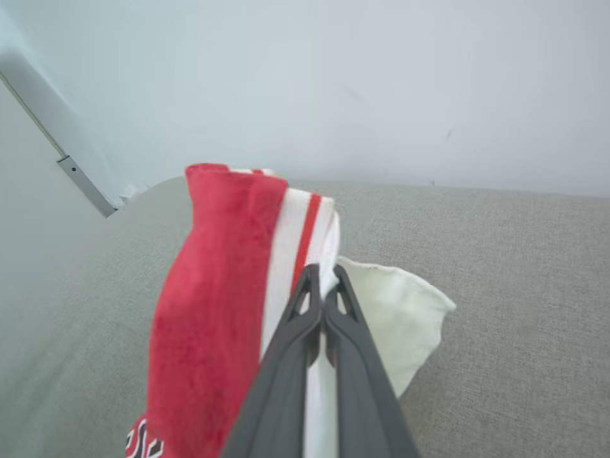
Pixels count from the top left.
1. Judge whether the point at <254, 85> lies more than 900 millimeters away from the camera.
nope
2. Give me the range from the camera to the point at <469, 175>. I need it in mm.
531 millimeters
3. Say the depth of the point at <250, 38>. I need it in mm.
572 millimeters
4. The point at <586, 226> from the point at <258, 27>, distance, in mm?
563 millimeters
5. From this vantage point, how far off is the point at <218, 80>, in mm?
678 millimeters
